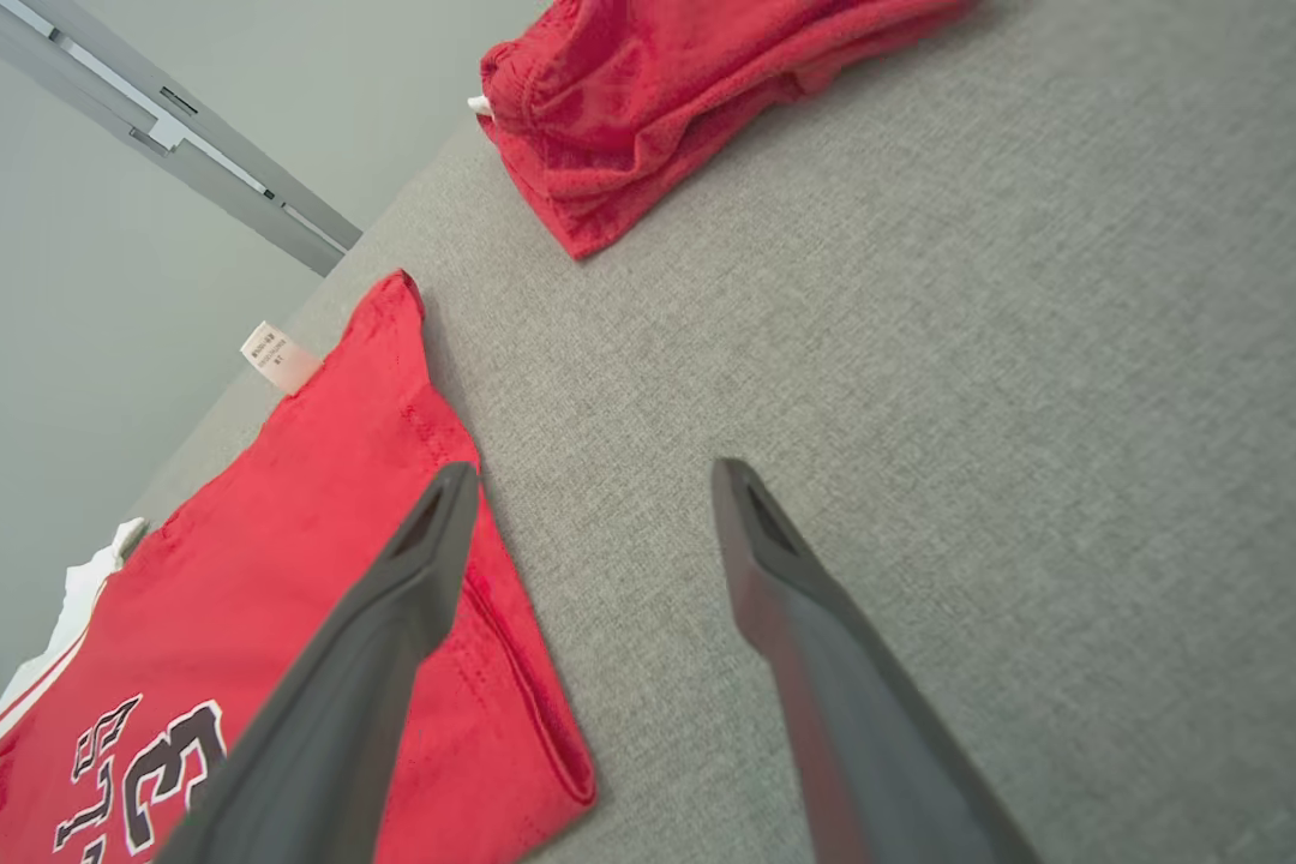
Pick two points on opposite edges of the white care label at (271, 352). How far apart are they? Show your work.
Actual size ~ 3.3 cm
Edge pixels: (250, 336), (306, 380)
Size in pixels = sqrt((306 - 250)**2 + (380 - 336)**2) = 71 px
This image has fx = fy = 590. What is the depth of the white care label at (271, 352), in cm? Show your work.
Depth = focal length * actual size / size in pixels = 590 * 3.3 / 71 = 27.4 cm
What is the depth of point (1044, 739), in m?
0.100
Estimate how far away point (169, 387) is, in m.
0.732
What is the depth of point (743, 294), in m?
0.168
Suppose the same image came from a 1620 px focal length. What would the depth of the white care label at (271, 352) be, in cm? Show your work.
Depth = focal length * actual size / size in pixels = 1620 * 3.3 / 71 = 75.3 cm
